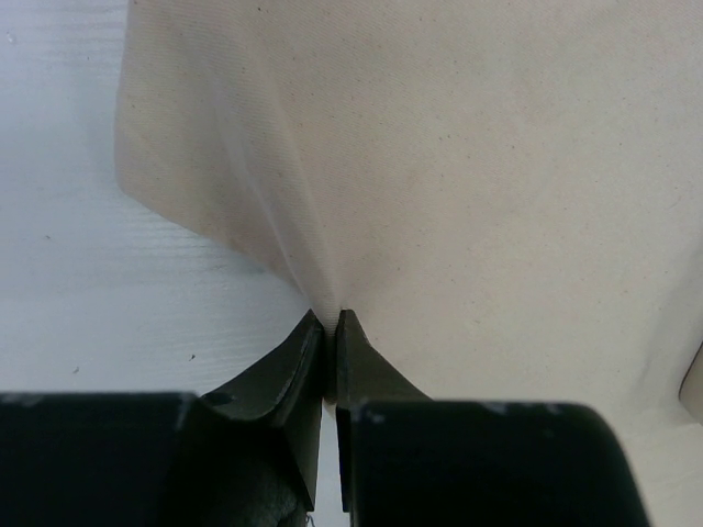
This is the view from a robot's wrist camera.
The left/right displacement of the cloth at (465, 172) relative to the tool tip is 47mm to the right.
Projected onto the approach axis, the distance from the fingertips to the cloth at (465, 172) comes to 49mm.
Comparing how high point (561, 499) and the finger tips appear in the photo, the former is lower.
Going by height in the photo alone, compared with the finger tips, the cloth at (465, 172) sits higher.
